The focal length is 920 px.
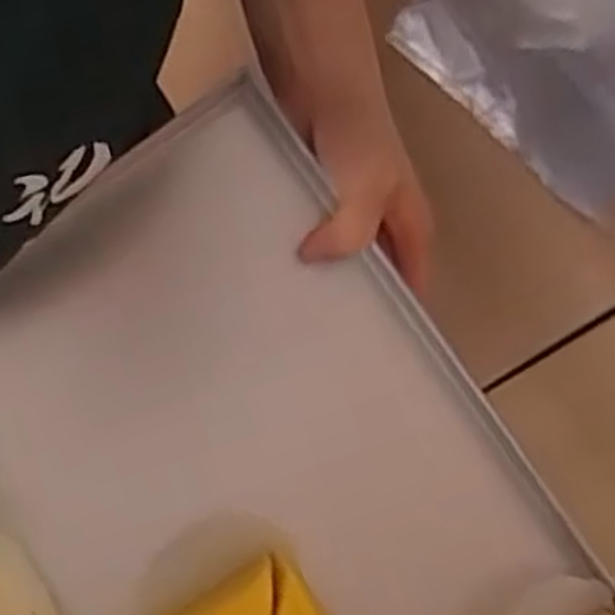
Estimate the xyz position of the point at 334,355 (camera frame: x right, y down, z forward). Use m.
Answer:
(0.015, 0.030, 0.559)

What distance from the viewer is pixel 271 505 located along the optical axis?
57.3cm

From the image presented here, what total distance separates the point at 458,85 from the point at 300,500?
0.941 feet

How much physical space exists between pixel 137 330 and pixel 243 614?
252 mm

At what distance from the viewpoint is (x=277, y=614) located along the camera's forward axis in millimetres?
426

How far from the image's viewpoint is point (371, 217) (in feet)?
1.512

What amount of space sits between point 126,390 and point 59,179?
280mm

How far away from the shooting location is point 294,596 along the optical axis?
1.416 feet

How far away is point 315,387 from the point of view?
56.6 cm

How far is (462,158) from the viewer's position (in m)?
0.775

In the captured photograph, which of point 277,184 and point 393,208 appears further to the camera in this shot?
point 277,184

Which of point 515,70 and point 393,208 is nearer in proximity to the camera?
point 393,208

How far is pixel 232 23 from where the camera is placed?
0.497 metres

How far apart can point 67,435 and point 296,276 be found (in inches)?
7.65

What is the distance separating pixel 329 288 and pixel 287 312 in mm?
34

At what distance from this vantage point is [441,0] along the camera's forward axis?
0.601m

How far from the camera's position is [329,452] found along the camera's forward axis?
1.835ft

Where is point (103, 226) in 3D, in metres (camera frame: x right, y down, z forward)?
(-0.139, -0.054, 0.624)

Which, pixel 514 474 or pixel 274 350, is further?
pixel 274 350

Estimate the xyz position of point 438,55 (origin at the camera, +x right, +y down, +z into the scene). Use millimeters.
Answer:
(83, -161, 622)

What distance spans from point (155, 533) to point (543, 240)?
1.231ft
